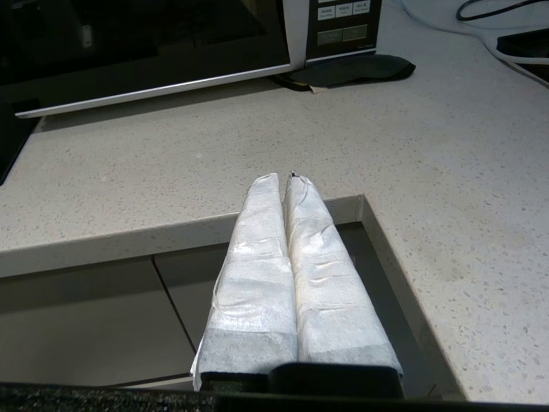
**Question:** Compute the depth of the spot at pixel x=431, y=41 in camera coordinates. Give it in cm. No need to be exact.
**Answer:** 58

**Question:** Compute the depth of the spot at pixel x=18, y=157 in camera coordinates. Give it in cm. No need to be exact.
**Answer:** 43

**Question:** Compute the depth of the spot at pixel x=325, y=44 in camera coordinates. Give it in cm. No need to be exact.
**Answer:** 49

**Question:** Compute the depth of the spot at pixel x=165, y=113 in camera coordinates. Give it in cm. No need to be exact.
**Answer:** 49

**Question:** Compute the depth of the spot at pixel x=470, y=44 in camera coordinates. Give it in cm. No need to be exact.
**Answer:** 55

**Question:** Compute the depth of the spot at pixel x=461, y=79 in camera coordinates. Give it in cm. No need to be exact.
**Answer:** 49

